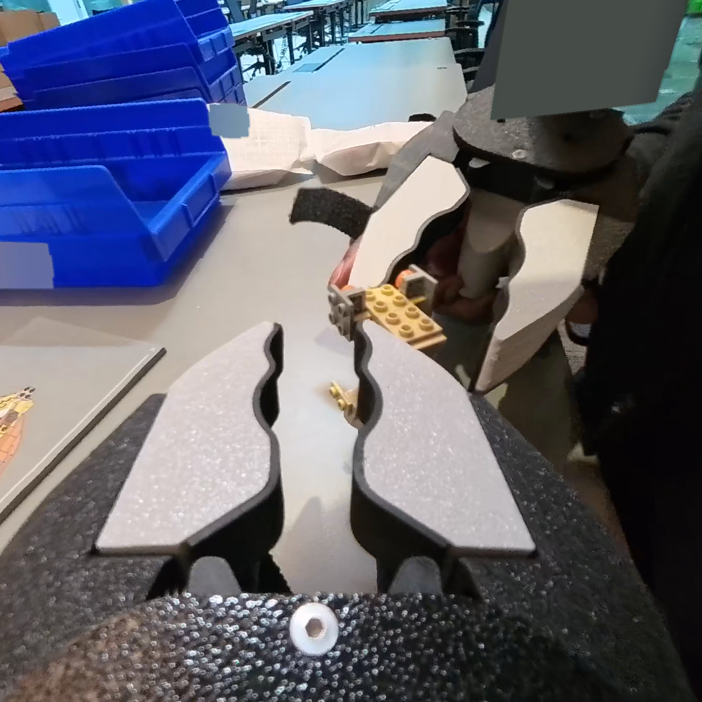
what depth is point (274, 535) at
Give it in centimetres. 7.5 cm from the camera.
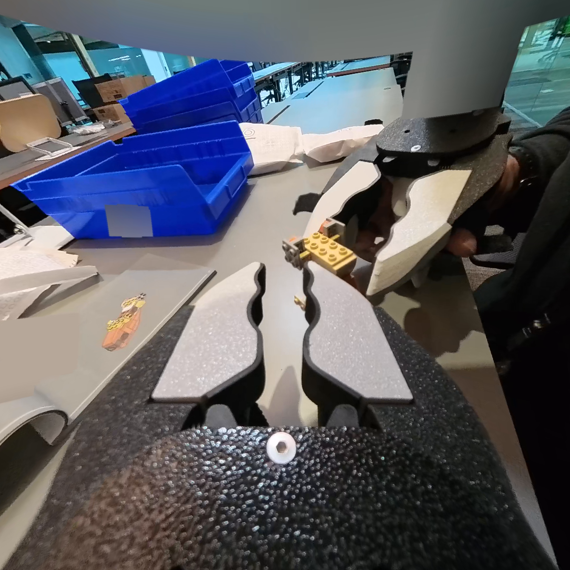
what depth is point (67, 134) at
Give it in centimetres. 196.9 cm from the camera.
